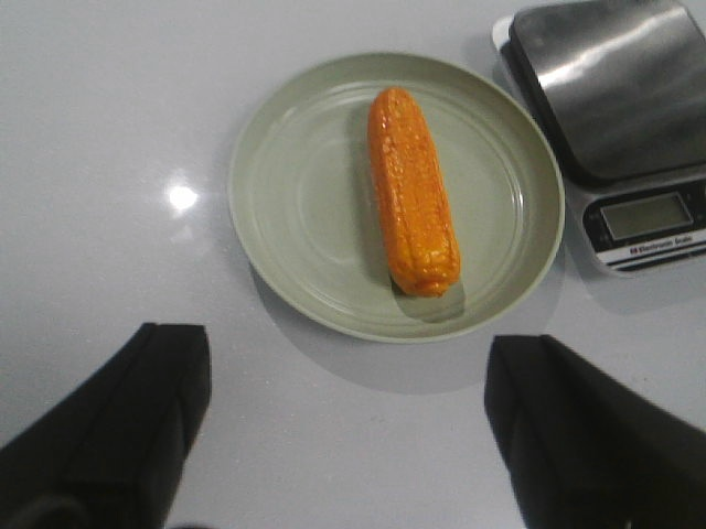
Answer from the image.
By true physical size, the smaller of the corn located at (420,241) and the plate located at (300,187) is the corn.
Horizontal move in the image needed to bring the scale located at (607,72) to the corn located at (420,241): left.
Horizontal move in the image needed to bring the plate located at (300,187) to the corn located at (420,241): right.
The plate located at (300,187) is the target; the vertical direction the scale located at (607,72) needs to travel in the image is down.
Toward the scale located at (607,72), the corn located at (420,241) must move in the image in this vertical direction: up.
